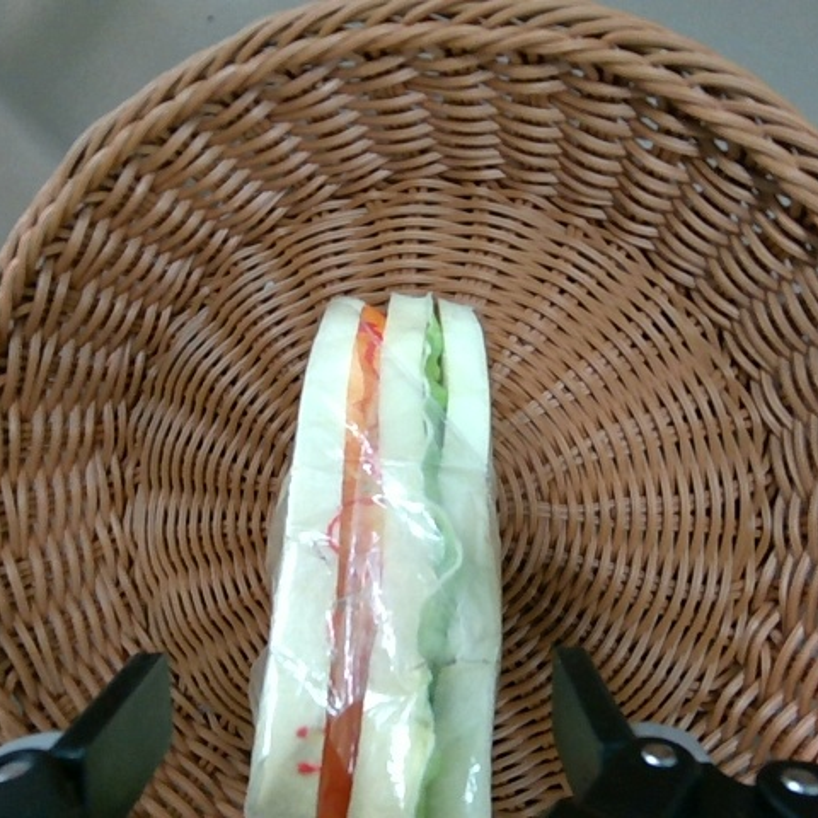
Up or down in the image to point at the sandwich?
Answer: up
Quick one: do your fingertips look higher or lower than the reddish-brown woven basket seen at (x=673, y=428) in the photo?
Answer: lower
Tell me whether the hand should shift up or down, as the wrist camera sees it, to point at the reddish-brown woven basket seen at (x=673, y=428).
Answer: up
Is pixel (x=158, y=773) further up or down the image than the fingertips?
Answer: down
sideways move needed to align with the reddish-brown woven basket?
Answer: right by 9.6 cm
